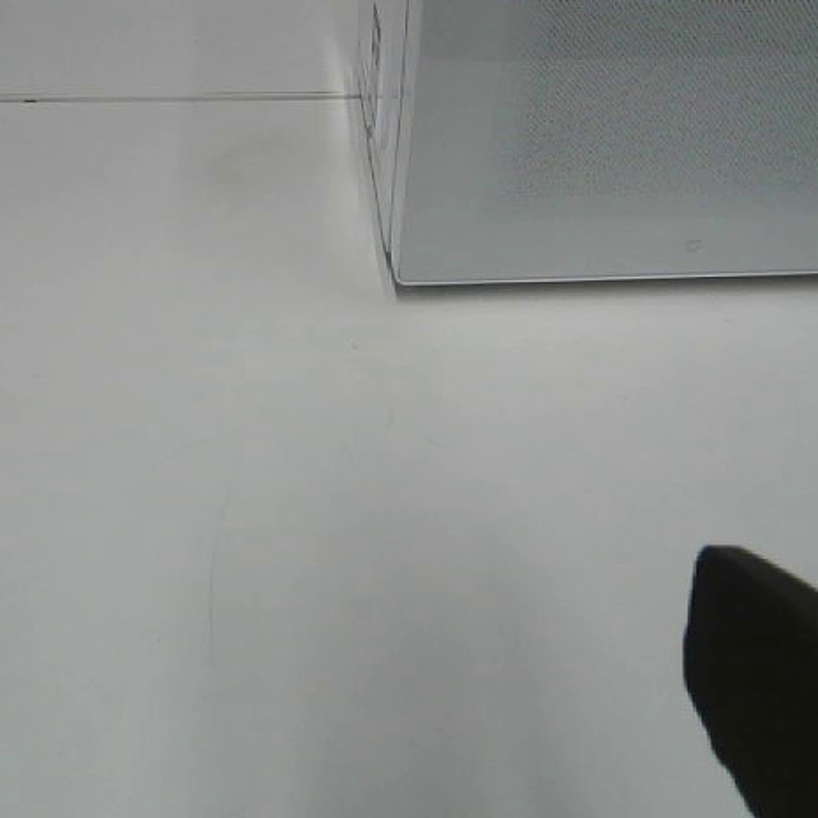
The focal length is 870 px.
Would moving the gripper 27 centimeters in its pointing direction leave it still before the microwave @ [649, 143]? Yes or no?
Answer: yes
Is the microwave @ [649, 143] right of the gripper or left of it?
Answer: right
